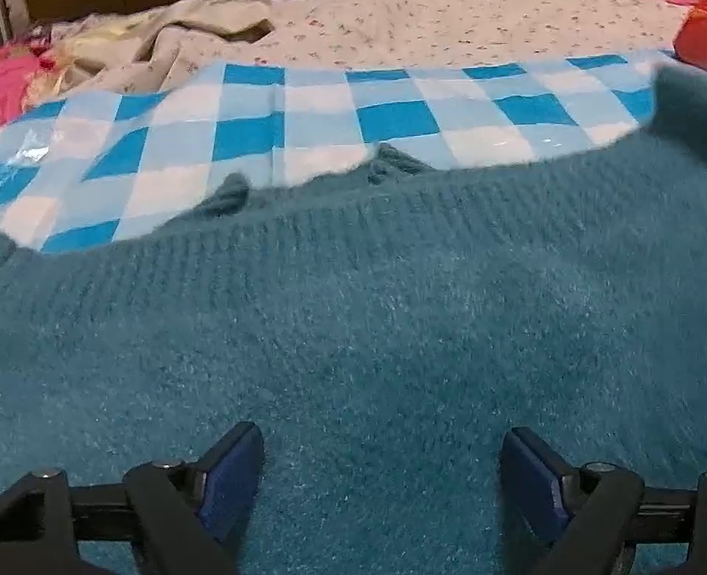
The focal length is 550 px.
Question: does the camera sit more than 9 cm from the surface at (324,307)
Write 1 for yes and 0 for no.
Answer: 1

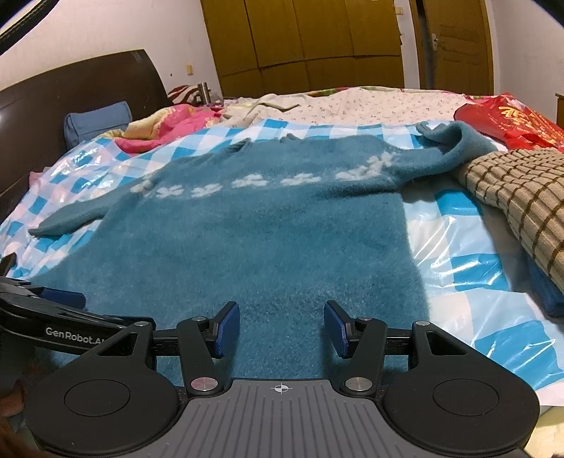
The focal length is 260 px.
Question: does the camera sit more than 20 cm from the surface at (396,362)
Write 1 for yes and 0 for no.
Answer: 0

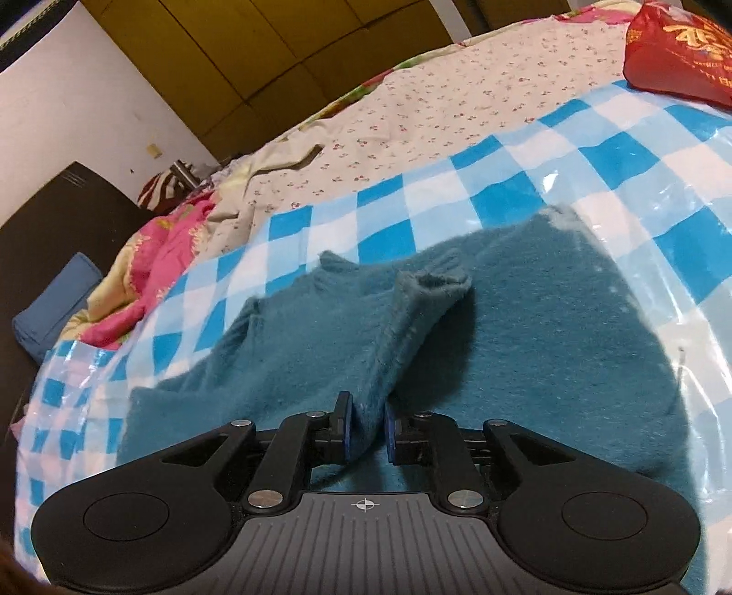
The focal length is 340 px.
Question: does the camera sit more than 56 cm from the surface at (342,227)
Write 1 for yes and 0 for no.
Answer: 0

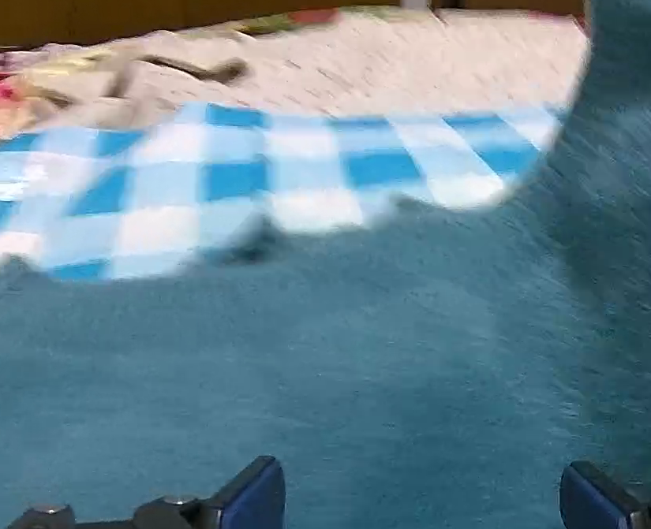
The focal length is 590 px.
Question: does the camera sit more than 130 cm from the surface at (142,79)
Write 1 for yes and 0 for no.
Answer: 0

